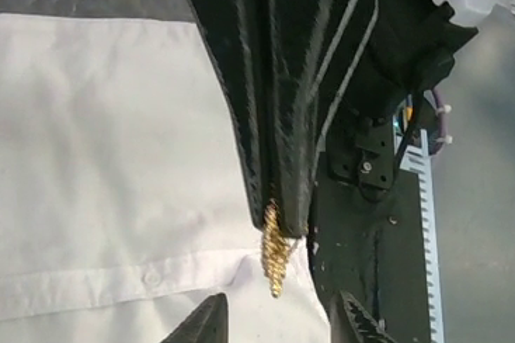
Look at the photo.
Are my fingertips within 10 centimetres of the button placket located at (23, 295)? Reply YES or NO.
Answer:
NO.
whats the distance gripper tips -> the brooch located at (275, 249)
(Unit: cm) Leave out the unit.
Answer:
1.6
